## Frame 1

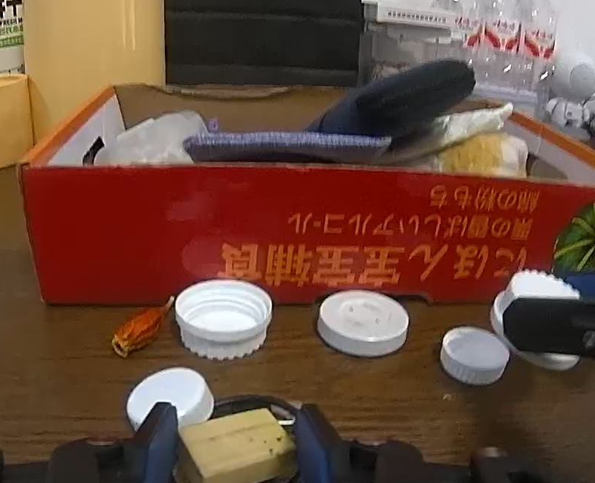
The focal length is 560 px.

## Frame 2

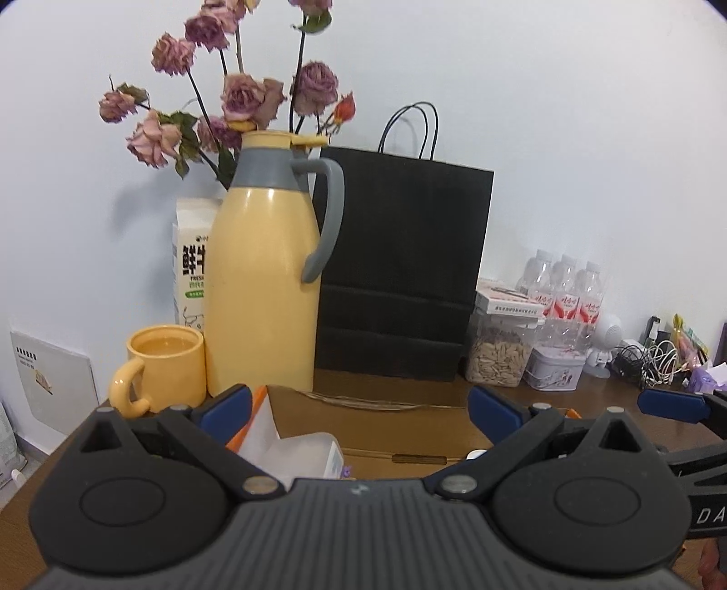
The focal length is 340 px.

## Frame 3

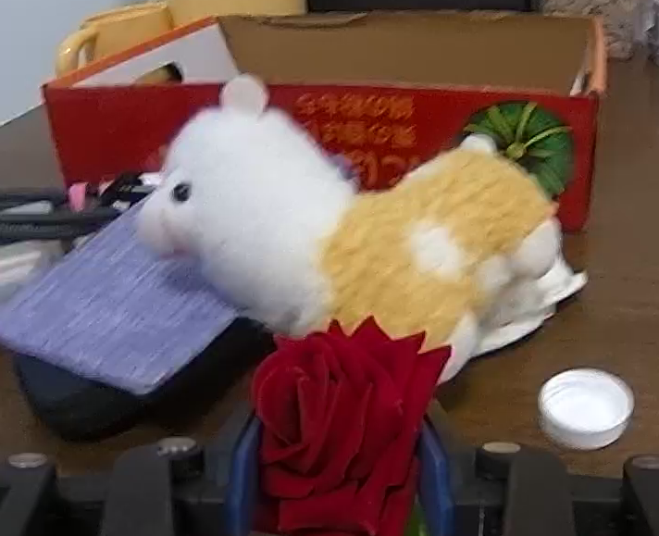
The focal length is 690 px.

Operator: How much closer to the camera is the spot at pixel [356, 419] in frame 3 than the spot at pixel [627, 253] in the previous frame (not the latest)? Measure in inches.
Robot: 18.0
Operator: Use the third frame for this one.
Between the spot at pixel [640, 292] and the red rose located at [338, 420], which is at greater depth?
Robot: spot at pixel [640, 292]
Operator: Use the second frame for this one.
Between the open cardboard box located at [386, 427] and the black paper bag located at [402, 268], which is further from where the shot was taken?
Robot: black paper bag
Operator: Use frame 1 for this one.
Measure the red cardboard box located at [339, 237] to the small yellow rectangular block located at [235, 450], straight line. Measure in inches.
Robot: 4.8
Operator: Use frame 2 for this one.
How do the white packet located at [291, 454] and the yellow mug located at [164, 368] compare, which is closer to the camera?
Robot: white packet
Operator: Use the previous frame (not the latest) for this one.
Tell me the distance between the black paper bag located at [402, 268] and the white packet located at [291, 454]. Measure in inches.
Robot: 12.4
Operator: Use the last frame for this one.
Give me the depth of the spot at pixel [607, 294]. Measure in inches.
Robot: 10.9
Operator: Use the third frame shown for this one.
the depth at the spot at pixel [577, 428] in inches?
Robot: 7.8
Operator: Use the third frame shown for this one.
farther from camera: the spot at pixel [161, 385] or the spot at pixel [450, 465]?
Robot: spot at pixel [161, 385]
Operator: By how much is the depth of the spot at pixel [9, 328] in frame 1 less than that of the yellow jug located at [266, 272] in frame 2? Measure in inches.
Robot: 4.0
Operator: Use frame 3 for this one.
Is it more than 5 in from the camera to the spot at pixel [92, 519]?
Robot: No
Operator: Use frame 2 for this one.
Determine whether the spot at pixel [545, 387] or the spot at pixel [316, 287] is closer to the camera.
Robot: spot at pixel [316, 287]
